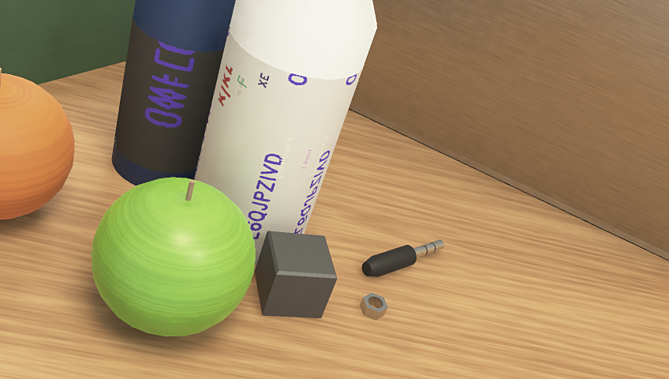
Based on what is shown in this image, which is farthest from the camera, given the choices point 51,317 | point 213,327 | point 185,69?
point 185,69

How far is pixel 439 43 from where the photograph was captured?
1.649 feet

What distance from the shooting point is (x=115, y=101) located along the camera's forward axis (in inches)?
20.03

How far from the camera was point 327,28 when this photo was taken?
34.0 cm

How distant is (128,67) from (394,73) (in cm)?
20.4

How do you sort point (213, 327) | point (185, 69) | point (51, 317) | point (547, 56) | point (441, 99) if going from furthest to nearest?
point (441, 99) > point (547, 56) > point (185, 69) > point (213, 327) > point (51, 317)

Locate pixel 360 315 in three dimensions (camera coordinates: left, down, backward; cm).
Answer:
(-1.5, 6.9, -41.3)

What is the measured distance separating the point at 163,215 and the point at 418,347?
0.162 metres

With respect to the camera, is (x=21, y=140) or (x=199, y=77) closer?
(x=21, y=140)

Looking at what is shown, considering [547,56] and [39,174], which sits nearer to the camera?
[39,174]

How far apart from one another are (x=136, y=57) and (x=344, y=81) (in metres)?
0.120

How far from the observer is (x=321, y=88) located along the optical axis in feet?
1.172

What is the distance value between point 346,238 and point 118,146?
14.7 cm

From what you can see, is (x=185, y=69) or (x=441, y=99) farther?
(x=441, y=99)

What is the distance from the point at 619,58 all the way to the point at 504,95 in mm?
84

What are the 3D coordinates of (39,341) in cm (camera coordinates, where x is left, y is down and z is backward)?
(13.3, 6.8, -33.8)

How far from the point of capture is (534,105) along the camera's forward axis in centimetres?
50.4

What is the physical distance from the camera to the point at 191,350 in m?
0.359

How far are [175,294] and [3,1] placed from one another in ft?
0.762

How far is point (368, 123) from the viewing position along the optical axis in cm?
58.7

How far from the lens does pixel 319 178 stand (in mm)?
406

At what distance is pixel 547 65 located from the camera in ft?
1.558

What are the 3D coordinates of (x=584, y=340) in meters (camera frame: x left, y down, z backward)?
(-0.151, 0.091, -0.452)
